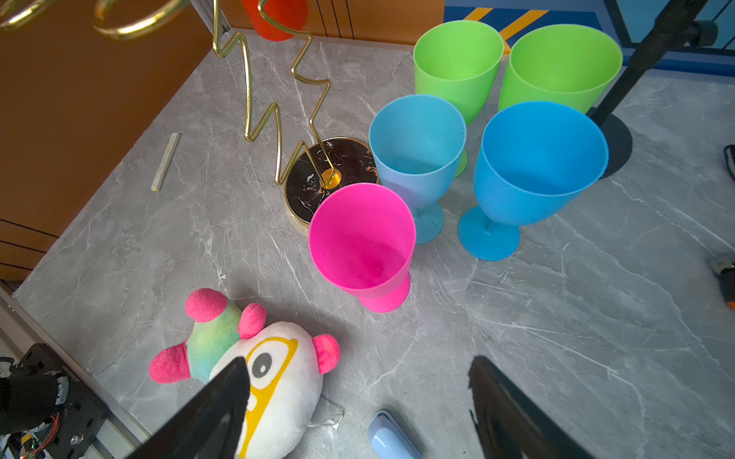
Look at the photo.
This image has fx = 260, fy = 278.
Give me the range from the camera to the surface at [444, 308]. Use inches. About 12.5 in.
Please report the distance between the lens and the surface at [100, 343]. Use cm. About 39.8 cm.
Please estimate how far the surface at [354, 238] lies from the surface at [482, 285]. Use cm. About 17.9 cm.
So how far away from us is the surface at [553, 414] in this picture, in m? About 0.259 m.
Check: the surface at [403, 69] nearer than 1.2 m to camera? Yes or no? Yes.
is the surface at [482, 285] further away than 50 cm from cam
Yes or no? No.
